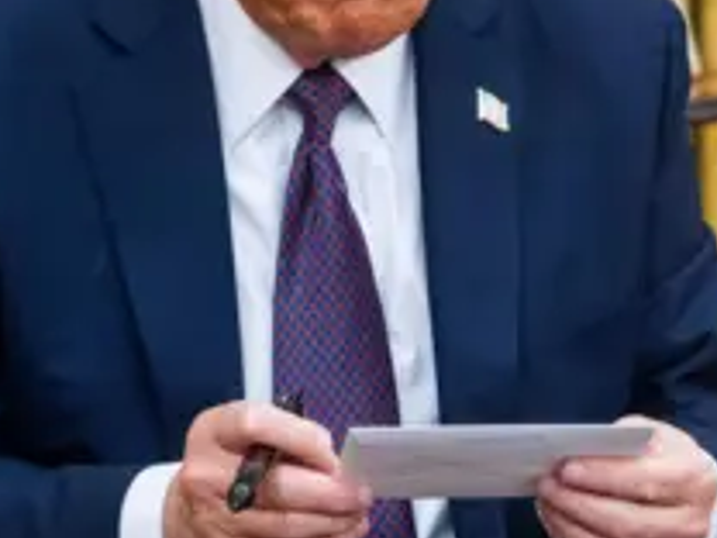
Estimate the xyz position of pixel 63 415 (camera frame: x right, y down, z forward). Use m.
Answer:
(-0.18, 0.09, 1.85)

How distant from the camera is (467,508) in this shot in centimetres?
186

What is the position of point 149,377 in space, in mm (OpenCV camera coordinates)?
(-129, 67, 1840)

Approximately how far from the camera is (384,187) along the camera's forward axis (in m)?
1.89

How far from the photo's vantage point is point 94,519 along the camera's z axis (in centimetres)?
176

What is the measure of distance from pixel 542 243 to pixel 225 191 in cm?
21

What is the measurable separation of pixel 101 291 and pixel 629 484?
36cm

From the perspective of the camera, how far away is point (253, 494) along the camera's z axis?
164cm

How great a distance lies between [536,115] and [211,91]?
0.71 ft

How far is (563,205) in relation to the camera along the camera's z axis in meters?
1.92

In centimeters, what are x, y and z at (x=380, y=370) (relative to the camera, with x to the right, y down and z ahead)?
(1, 6, 184)

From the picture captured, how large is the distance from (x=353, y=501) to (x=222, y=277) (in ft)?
0.84

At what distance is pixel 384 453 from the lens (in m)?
1.55

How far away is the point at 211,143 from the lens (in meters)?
1.87

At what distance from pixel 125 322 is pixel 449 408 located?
21 centimetres

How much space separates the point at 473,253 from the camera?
1879mm

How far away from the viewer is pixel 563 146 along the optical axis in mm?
1936
